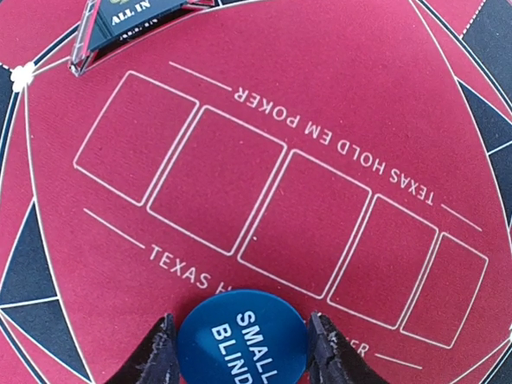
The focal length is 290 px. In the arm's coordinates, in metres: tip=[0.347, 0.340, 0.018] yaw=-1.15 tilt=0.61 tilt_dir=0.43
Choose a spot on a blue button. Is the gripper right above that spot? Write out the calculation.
Blue button: at (244, 336)
Going straight down, the gripper lands at: (244, 331)
Error right in the image: about 0.001 m
Error up in the image: about -0.001 m
Image right, in the arm's axes = (cos(yaw), sin(yaw)) = (cos(-1.15), sin(-1.15)) = (0.408, -0.913)
Image up, in the arm's axes = (-sin(yaw), cos(yaw)) = (0.913, 0.408)
Move = error right * image right + error up * image up = 0.001 * (0.408, -0.913) + (-0.001) * (0.913, 0.408) = (-0.001, -0.001) m
Goal = tip + move = (0.347, 0.340) + (-0.001, -0.001) = (0.346, 0.339) m
Length of the move = sqrt((-0.001)^2 + (-0.001)^2) = 0.001 m
Lined up (within 0.02 m)? 0.001 < 0.02, so yes
